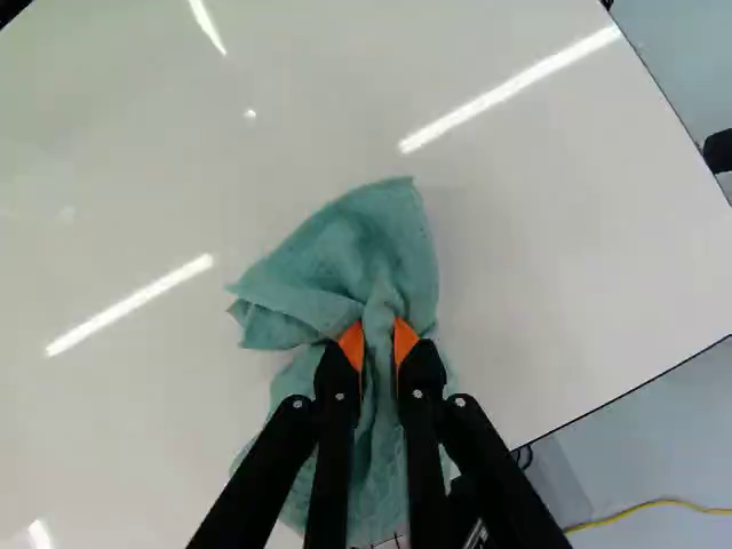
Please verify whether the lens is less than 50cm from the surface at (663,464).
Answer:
Nope.
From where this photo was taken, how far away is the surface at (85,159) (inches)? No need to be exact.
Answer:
10in.
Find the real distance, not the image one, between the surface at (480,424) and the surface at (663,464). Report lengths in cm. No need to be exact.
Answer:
134cm.
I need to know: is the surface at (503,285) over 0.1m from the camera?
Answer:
Yep.
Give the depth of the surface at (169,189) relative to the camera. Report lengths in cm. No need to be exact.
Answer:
23cm.
